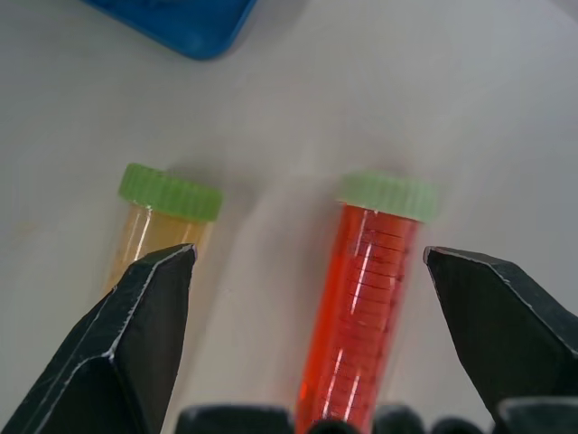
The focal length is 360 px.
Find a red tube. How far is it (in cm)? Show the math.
Location: (360, 297)
Edge pixels: (321, 299), (396, 314)
Size in pixels = √((396 - 321)² + (314 - 299)²) = 76 px
True size ≈ 2.8 cm
Depth = focal length × true size / size in pixels = 360 × 2.8 / 76 = 13.3 cm
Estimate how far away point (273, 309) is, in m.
0.147
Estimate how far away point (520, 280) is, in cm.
7.1
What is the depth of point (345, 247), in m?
0.130
